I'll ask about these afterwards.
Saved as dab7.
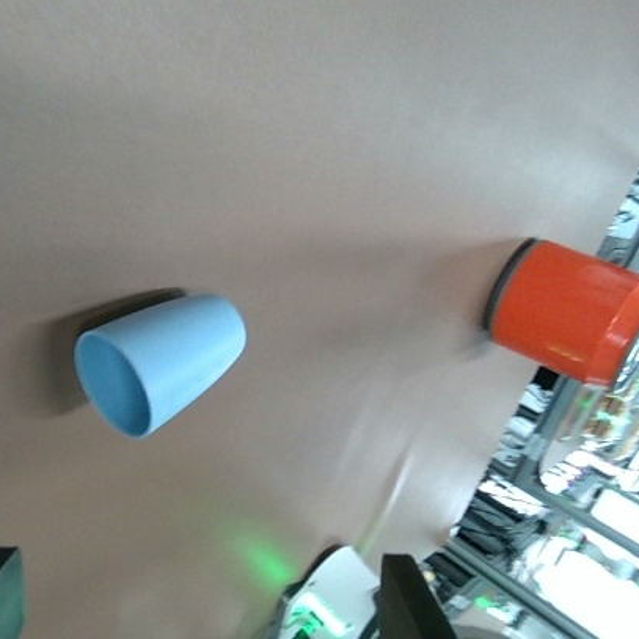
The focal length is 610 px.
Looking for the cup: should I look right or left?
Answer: Left.
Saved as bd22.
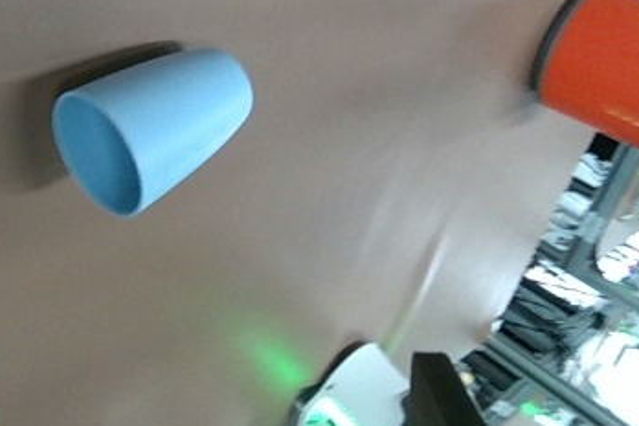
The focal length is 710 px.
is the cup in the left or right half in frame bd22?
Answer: Left.
